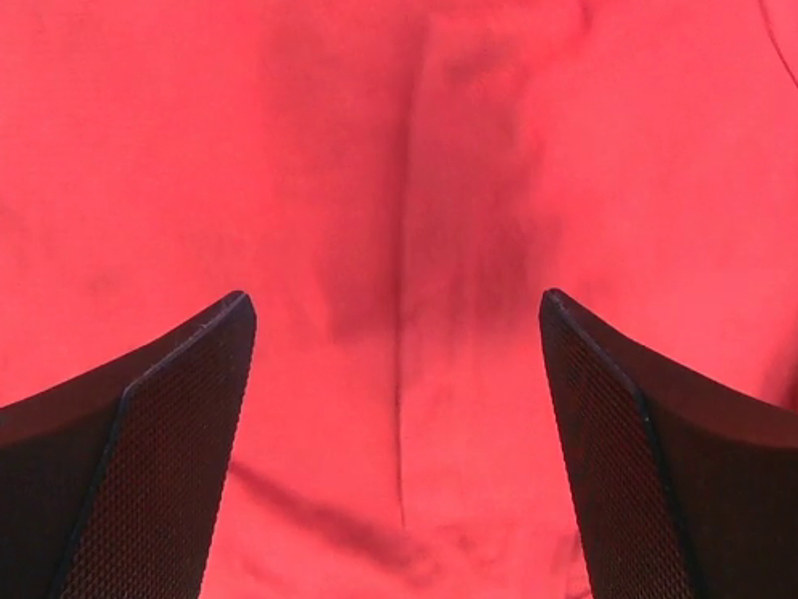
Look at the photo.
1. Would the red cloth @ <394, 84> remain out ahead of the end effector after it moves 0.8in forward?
yes
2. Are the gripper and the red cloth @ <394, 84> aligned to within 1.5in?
yes
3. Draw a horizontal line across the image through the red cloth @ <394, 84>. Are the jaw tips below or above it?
below
